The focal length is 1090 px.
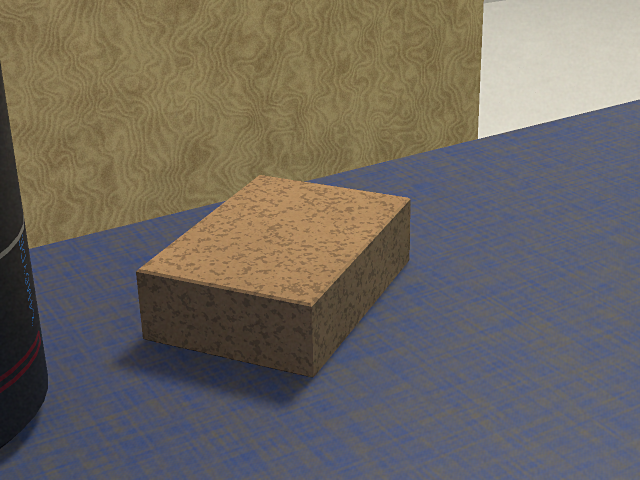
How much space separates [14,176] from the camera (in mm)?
319

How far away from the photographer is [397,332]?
391mm

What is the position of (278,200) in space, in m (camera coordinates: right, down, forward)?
(-0.016, -0.015, 0.429)

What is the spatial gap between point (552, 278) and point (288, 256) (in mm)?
110

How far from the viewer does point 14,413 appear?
32.7cm

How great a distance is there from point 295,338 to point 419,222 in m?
0.132

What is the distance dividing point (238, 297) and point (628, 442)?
0.432 feet

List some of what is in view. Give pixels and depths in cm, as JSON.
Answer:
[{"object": "box", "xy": [276, 273], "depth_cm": 37.3}]

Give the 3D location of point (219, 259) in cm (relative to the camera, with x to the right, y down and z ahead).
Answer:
(-3.5, 0.7, 38.3)

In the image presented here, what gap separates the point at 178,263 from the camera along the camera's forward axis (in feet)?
1.250

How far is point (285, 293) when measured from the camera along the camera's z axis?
1.179ft

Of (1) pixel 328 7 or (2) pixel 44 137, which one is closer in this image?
(2) pixel 44 137

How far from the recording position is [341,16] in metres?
0.796

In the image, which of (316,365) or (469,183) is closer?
(316,365)

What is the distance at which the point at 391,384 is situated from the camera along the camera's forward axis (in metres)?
0.361

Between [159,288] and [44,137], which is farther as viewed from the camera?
[44,137]

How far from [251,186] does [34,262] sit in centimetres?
9.5

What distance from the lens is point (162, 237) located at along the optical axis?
18.40 inches
